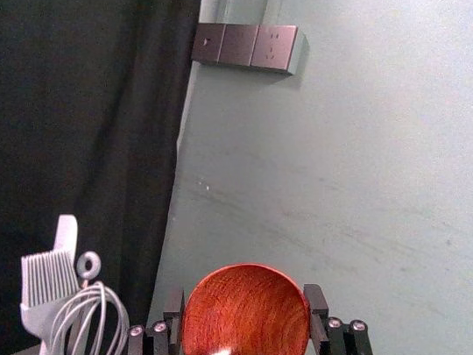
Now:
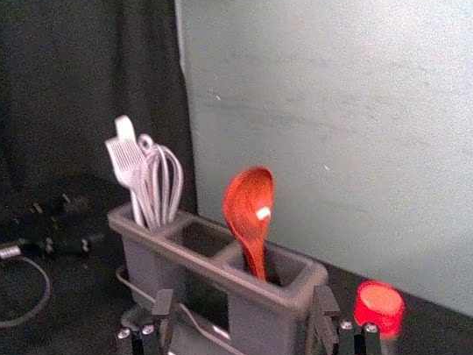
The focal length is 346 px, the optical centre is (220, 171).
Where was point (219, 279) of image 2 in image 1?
out of view
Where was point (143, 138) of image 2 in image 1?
[87, 256]
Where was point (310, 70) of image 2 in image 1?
[317, 189]
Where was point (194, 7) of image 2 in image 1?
[208, 90]
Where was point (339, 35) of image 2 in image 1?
[357, 161]
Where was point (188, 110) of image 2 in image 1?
[172, 192]
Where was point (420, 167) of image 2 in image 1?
[426, 338]
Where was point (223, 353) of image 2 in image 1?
out of view
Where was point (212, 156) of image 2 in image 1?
[184, 249]
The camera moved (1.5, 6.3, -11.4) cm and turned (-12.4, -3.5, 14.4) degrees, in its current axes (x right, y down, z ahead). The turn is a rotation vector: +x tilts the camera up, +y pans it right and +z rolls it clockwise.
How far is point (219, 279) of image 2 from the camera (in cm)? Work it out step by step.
Match in image 1: out of view, so can't triangulate
Estimated depth ≈ 29.0 cm
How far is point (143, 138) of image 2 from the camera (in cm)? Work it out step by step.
Match in image 1: (87, 256)
Lens distortion: small
Corrected for the turn = (87, 256) rotated by (12.4, 3.5, -14.4) degrees = (130, 205)
Parallax in y = 205 - 138 = 67 px
Pixels from centre = 205 - 171 = 34 px
Depth = (focal length · move down - pixels from centre · move ahead) / parallax = (346 · 6.3 - 34 · (-11.4)) / 67 = (2179.8 - (-387.6)) / 67 = 2567.4 / 67 = 38.3 cm
